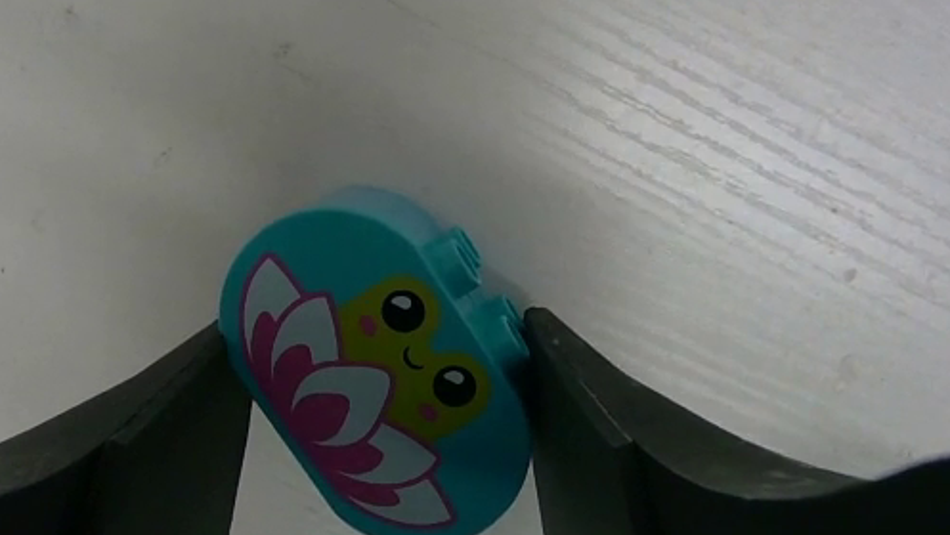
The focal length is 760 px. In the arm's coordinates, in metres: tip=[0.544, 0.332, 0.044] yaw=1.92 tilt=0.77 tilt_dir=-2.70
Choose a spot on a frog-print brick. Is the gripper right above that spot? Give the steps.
Frog-print brick: at (383, 386)
Going straight down, the gripper lands at: (388, 326)
Gap right in the image ≈ 0.002 m
Gap up in the image ≈ -0.004 m
Image right, in the arm's axes = (cos(yaw), sin(yaw)) = (cos(1.92), sin(1.92)) = (-0.342, 0.940)
Image up, in the arm's axes = (-sin(yaw), cos(yaw)) = (-0.940, -0.342)
Move = gap right × image right + gap up × image up = 0.002 × (-0.342, 0.940) + (-0.004) × (-0.940, -0.342) = (0.003, 0.003) m
Target = tip + move = (0.544, 0.332) + (0.003, 0.003) = (0.547, 0.335) m
Distance to move = √(0.003² + 0.003²) = 0.004 m
Lined up (within 0.02 m)? 0.004 < 0.02, so yes
